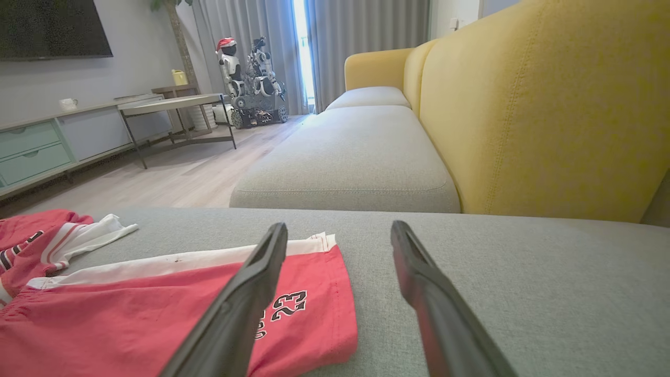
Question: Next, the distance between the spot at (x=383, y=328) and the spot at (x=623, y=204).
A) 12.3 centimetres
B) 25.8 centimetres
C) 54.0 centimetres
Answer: C) 54.0 centimetres

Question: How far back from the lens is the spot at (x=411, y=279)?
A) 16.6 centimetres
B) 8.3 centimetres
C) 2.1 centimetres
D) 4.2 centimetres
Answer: B) 8.3 centimetres

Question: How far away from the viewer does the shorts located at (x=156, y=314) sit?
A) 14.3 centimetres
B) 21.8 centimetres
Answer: B) 21.8 centimetres

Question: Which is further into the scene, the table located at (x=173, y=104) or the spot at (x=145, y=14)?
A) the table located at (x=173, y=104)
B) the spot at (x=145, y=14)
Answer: B) the spot at (x=145, y=14)

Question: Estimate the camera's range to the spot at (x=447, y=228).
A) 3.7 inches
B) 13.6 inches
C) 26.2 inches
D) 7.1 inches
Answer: B) 13.6 inches

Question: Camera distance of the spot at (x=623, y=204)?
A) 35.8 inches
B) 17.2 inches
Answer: B) 17.2 inches

